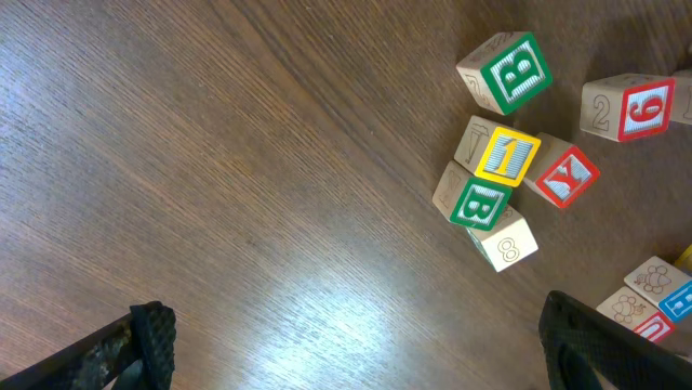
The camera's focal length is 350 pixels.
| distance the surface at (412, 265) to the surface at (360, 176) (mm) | 81 |
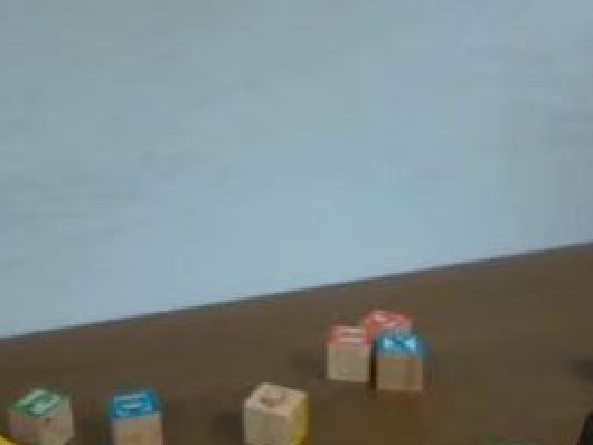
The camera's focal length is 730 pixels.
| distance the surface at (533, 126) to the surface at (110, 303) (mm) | 437 |
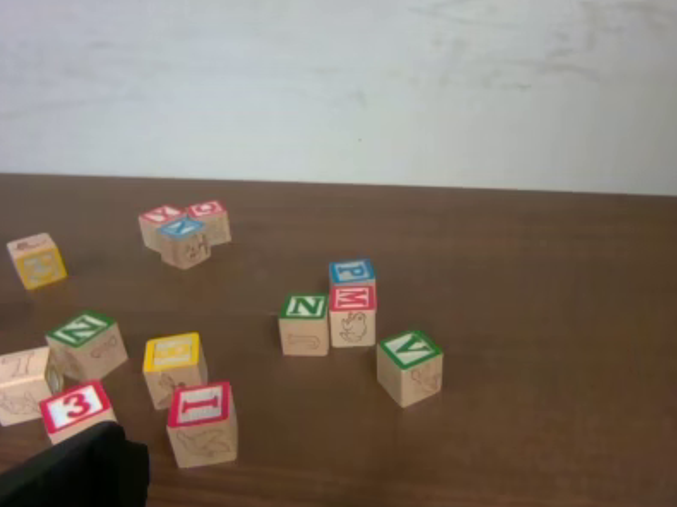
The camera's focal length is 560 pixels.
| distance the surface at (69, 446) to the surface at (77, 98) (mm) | 638 |
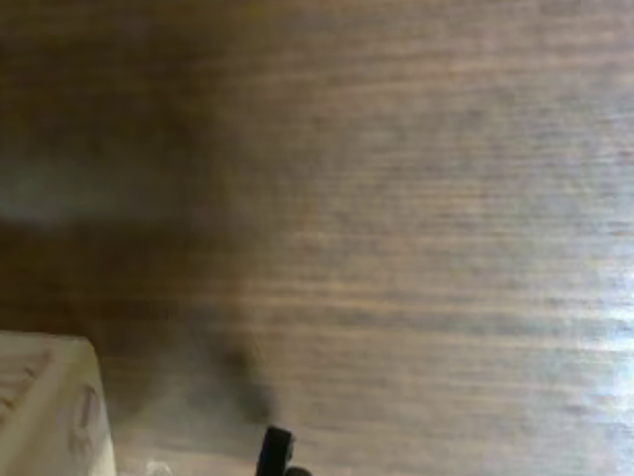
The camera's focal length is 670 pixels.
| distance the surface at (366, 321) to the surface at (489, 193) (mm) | 23 |
